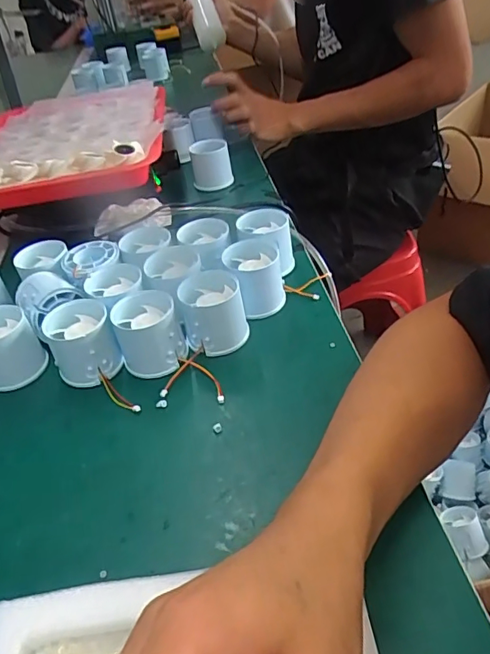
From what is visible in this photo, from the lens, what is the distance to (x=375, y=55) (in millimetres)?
722

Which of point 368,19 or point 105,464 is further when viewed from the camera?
point 368,19

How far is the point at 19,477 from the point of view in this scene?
35.1 cm

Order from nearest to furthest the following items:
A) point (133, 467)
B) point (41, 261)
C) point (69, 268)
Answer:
1. point (133, 467)
2. point (69, 268)
3. point (41, 261)

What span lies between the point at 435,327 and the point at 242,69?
3.029 feet

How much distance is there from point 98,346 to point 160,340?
0.049 metres

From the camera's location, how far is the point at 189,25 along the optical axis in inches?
56.08

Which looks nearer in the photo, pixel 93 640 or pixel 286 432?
pixel 93 640

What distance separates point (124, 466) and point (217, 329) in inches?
5.02

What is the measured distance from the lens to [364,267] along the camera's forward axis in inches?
35.93

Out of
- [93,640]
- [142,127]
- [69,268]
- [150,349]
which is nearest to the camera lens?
[93,640]

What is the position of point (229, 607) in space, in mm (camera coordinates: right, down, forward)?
(-5, 93, 166)

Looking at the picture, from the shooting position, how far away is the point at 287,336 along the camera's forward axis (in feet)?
1.416

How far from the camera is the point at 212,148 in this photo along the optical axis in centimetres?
64.3

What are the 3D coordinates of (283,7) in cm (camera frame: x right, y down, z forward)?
(9.3, -77.2, 121.2)

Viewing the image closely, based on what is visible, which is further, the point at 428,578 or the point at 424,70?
the point at 424,70

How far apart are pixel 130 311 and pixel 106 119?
0.382 m

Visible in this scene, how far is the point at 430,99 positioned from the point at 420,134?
0.328 feet

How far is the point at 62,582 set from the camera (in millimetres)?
292

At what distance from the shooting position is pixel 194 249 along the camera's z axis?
463mm

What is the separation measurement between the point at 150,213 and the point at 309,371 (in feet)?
0.892

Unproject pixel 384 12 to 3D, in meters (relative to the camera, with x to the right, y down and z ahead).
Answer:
(0.190, -0.427, 0.680)

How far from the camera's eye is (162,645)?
159mm
